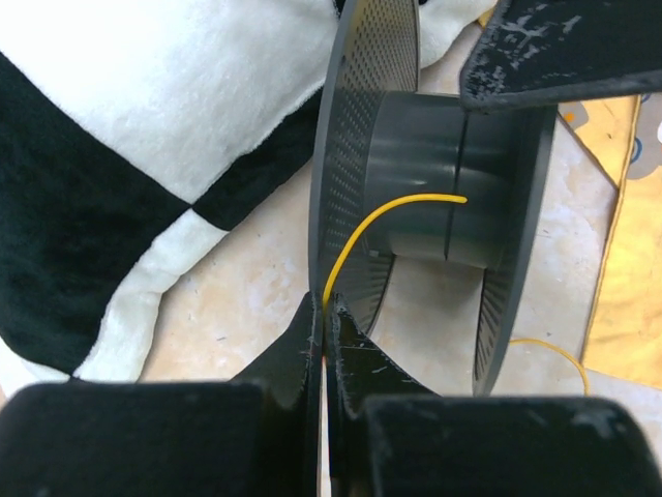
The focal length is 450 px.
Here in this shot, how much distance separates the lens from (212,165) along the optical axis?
0.284 m

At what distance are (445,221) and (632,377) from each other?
6.97 inches

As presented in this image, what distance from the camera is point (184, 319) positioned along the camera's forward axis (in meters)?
0.344

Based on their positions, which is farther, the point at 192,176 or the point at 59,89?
the point at 192,176

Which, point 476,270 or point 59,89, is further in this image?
point 476,270

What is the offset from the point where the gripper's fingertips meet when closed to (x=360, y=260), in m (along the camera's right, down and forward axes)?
(0.014, -0.014, 0.041)

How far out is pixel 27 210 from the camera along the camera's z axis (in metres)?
0.242

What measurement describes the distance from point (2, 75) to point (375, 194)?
19.8 centimetres

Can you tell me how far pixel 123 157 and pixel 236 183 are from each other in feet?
0.239

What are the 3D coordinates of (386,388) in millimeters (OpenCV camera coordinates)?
(10, 24, 77)

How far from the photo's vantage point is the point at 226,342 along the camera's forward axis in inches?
13.00

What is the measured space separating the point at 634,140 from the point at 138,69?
31.3 cm

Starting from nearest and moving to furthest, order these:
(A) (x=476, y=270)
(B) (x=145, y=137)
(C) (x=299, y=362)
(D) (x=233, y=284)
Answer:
(C) (x=299, y=362)
(B) (x=145, y=137)
(A) (x=476, y=270)
(D) (x=233, y=284)

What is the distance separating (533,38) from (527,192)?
0.043 metres

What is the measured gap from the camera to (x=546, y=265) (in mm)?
295

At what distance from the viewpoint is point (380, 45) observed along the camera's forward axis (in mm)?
172

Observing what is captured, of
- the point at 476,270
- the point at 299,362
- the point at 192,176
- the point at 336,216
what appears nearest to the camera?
the point at 299,362

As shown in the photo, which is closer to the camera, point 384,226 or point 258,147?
point 384,226

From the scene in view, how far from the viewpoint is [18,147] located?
23.0 centimetres

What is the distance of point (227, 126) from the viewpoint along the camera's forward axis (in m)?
0.269

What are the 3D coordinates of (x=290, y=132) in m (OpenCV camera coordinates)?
(-0.027, -0.078, 0.298)

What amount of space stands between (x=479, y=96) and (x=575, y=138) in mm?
242

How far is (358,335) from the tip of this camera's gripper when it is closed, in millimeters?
43

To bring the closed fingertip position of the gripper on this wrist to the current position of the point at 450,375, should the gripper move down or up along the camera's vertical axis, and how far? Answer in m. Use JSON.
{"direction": "down", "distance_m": 0.062}

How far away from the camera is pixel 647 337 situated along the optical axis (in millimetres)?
266

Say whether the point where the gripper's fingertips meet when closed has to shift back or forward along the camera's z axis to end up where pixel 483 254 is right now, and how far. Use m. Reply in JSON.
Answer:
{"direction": "forward", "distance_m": 0.033}

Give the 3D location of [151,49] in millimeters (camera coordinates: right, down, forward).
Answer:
(-92, -102, 227)
